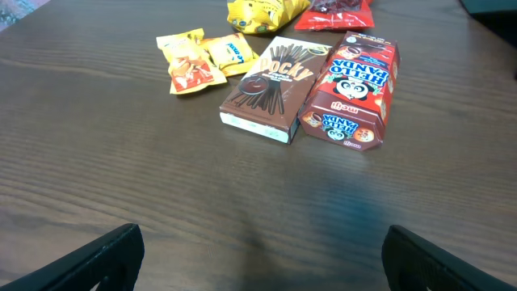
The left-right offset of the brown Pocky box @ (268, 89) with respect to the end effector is 0.9 cm right.
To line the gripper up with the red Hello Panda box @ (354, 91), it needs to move 8.9 cm right.
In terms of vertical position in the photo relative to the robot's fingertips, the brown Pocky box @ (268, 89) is further up.
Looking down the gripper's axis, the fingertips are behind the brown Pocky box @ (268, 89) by 20.5 cm.
